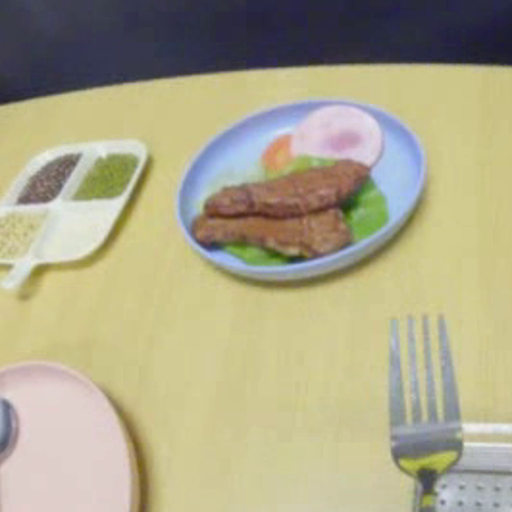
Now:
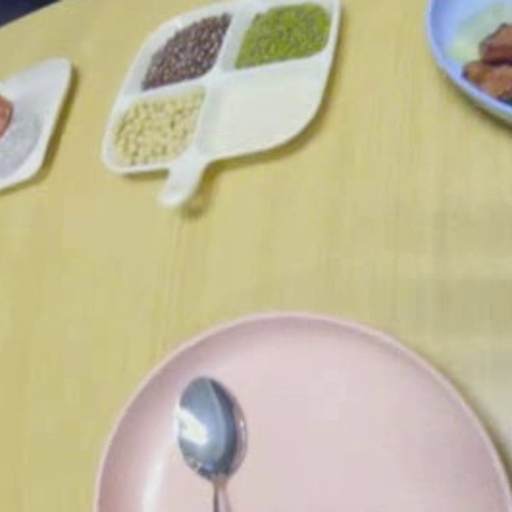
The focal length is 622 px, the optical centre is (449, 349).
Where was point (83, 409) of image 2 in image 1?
out of view
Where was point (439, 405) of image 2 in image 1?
[114, 431]
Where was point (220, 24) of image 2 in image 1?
[74, 161]
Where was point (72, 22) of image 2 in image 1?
out of view
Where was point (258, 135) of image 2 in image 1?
[70, 250]
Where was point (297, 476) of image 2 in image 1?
[41, 464]
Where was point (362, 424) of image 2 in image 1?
[75, 439]
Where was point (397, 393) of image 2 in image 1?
[95, 422]
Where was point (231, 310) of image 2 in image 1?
[25, 358]
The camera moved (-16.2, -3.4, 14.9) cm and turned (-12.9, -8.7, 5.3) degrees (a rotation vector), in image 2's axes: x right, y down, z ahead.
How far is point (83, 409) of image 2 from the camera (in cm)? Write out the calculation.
In image 1: out of view, so can't triangulate
Depth ≈ 30.8 cm
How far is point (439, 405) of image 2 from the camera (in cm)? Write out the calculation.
In image 1: (114, 431)
Lens distortion: too large to triangulate
Depth ≈ 26.4 cm
